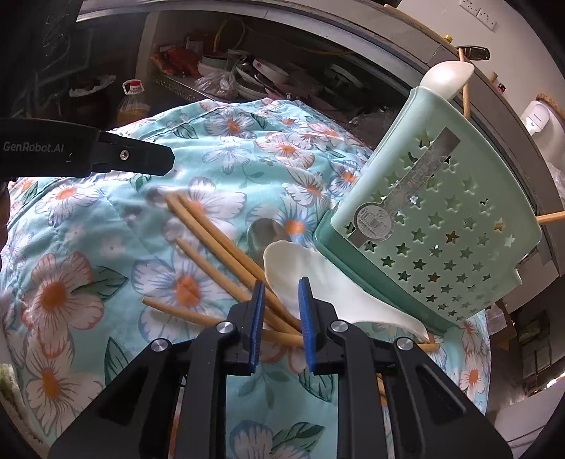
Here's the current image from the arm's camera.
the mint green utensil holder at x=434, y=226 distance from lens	11.3 centimeters.
